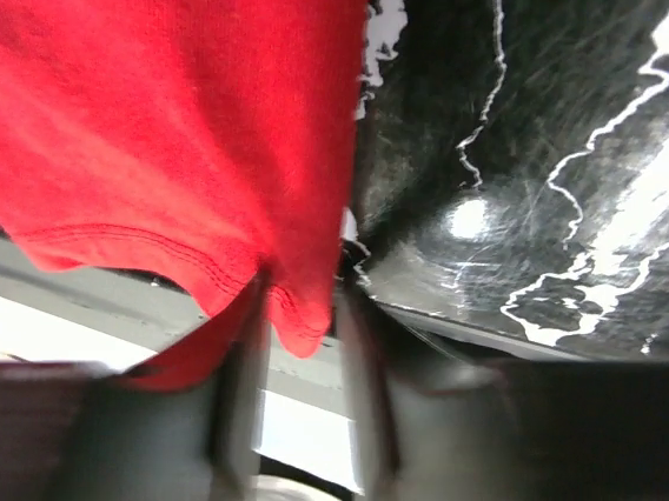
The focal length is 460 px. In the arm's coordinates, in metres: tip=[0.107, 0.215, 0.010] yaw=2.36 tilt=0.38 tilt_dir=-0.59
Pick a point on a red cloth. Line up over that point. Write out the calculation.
Red cloth: pixel (140, 91)
Where the gripper would land: (303, 283)
Gap right in the picture ≈ -0.037 m
Gap up in the picture ≈ 0.068 m
Picture right, in the arm's axes = (cos(yaw), sin(yaw)) = (cos(2.36), sin(2.36)) = (-0.710, 0.704)
Picture up, in the arm's axes = (-sin(yaw), cos(yaw)) = (-0.704, -0.710)
Move = gap right * picture right + gap up * picture up = -0.037 * (-0.710, 0.704) + 0.068 * (-0.704, -0.710) = (-0.022, -0.074) m
New position = tip + move = (0.107, 0.215) + (-0.022, -0.074) = (0.085, 0.141) m
Length of the move = sqrt((-0.022)^2 + (-0.074)^2) = 0.077 m
Already lined up (within 0.02 m)? 0.077 >= 0.02, so no
